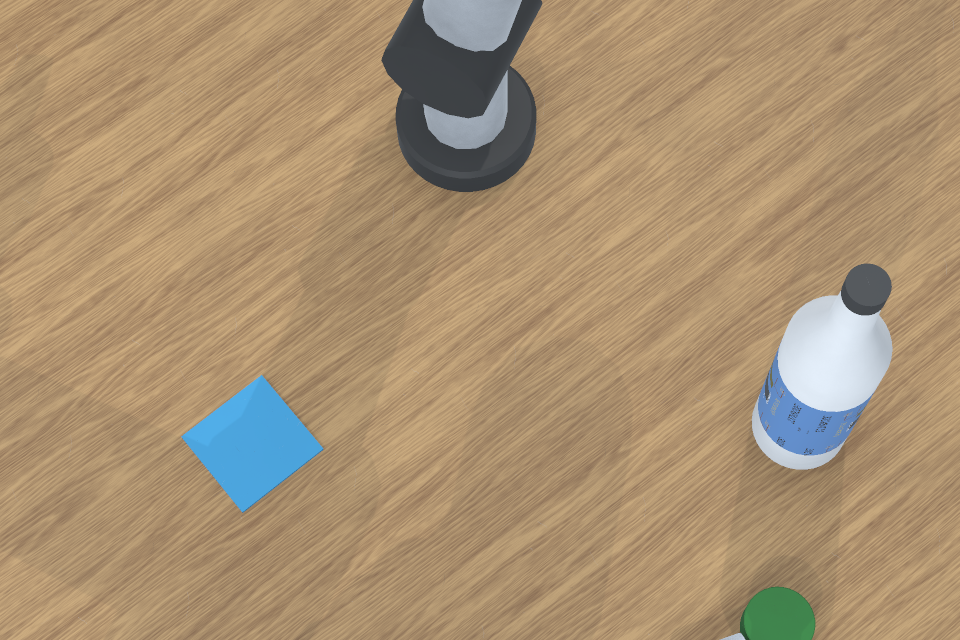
Looking at the bottle at (825,372) and the tile at (252,443), the one further back is the tile.
Looking at the spot at pixel (82,85) and the spot at pixel (823,381), the one further back is the spot at pixel (82,85).
The spot at pixel (564,529) sits 4.7 ft from the camera.
The depth at the spot at pixel (542,27) is 5.3 ft.
